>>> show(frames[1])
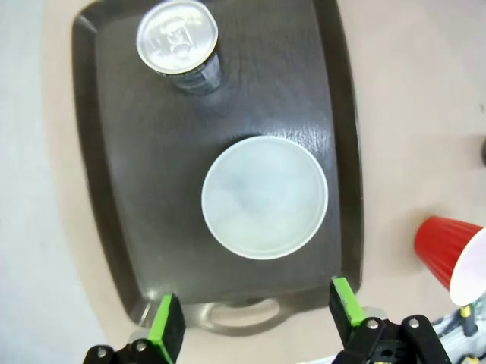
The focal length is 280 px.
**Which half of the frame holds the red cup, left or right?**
Right

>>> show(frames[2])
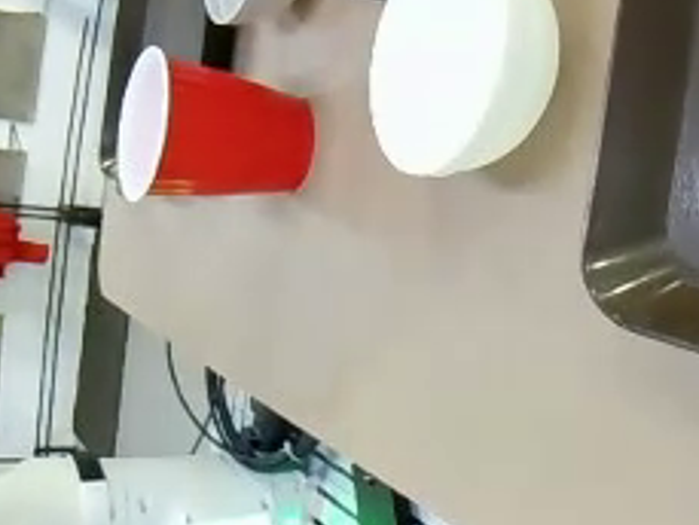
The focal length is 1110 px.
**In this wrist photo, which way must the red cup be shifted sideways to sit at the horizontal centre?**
Right

